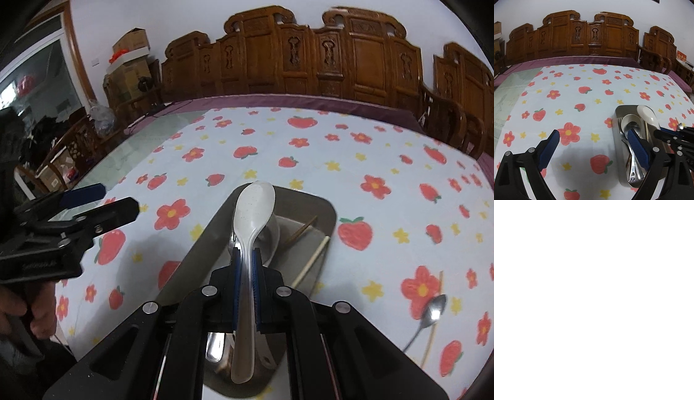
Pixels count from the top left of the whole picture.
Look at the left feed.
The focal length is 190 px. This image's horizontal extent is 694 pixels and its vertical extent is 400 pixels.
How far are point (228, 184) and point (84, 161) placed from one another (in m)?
1.29

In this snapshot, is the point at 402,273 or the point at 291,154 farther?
the point at 291,154

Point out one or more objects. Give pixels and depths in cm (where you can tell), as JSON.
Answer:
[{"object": "metal tray", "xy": [324, 212], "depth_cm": 19.6}, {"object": "steel spoon", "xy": [432, 310]}, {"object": "white plastic spoon", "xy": [255, 203], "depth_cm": 14.4}]

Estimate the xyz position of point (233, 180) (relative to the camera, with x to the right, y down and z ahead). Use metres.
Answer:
(-0.022, -0.049, 0.332)

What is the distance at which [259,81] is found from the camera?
1.08 metres

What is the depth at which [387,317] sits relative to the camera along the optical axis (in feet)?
0.44

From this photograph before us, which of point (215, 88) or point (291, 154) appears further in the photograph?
point (215, 88)

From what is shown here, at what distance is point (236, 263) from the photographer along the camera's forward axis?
0.10 m

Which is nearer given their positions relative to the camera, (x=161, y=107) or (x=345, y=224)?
(x=345, y=224)

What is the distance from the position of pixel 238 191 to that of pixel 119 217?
0.475 ft

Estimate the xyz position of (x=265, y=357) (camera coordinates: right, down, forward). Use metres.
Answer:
(0.019, 0.142, 0.137)

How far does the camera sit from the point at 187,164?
1.318 feet

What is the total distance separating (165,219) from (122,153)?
513mm

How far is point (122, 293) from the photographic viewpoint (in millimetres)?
211

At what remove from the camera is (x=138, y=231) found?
0.951 feet

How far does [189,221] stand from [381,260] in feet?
0.90

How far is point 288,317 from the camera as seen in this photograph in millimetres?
68

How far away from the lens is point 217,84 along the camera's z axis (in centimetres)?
124.6
